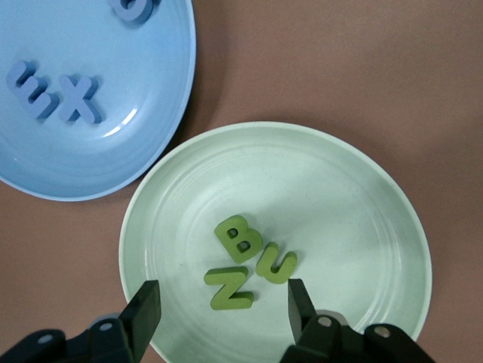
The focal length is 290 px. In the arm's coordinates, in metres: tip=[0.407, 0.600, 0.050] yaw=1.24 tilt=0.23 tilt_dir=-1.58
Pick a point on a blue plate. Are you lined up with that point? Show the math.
Blue plate: at (56, 158)
Going straight down, the gripper lands at: (238, 259)
Gap right in the picture ≈ -0.141 m
Gap up in the picture ≈ 0.069 m
Picture right, in the arm's axes = (cos(yaw), sin(yaw)) = (cos(1.24), sin(1.24)) = (0.325, 0.946)
Picture up, in the arm's axes = (-sin(yaw), cos(yaw)) = (-0.946, 0.325)
Move = gap right · picture right + gap up · picture up = -0.141 · (0.325, 0.946) + 0.069 · (-0.946, 0.325) = (-0.111, -0.111) m
Goal = tip + move = (0.407, 0.600) + (-0.111, -0.111) = (0.296, 0.489) m
Length of the move = √((-0.111)² + (-0.111)²) = 0.157 m
Lined up (within 0.02 m)? 0.157 ≥ 0.02, so no
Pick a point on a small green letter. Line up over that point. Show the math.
Small green letter: at (277, 275)
Going straight down, the gripper lands at: (238, 259)
Gap right in the picture ≈ 0.027 m
Gap up in the picture ≈ -0.010 m
Picture right, in the arm's axes = (cos(yaw), sin(yaw)) = (cos(1.24), sin(1.24)) = (0.325, 0.946)
Picture up, in the arm's axes = (-sin(yaw), cos(yaw)) = (-0.946, 0.325)
Move = gap right · picture right + gap up · picture up = 0.027 · (0.325, 0.946) + (-0.010) · (-0.946, 0.325) = (0.018, 0.022) m
Goal = tip + move = (0.407, 0.600) + (0.018, 0.022) = (0.425, 0.622) m
Length of the move = √(0.018² + 0.022²) = 0.028 m
Already lined up (within 0.02 m)? 0.028 ≥ 0.02, so no
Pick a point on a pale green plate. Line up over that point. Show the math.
Pale green plate: at (315, 197)
Going straight down, the gripper lands at: (238, 259)
Gap right in the picture ≈ 0.051 m
Gap up in the picture ≈ 0.044 m
Picture right, in the arm's axes = (cos(yaw), sin(yaw)) = (cos(1.24), sin(1.24)) = (0.325, 0.946)
Picture up, in the arm's axes = (-sin(yaw), cos(yaw)) = (-0.946, 0.325)
Move = gap right · picture right + gap up · picture up = 0.051 · (0.325, 0.946) + 0.044 · (-0.946, 0.325) = (-0.025, 0.063) m
Goal = tip + move = (0.407, 0.600) + (-0.025, 0.063) = (0.382, 0.663) m
Length of the move = √((-0.025)² + 0.063²) = 0.068 m
Already lined up (within 0.02 m)? 0.068 ≥ 0.02, so no
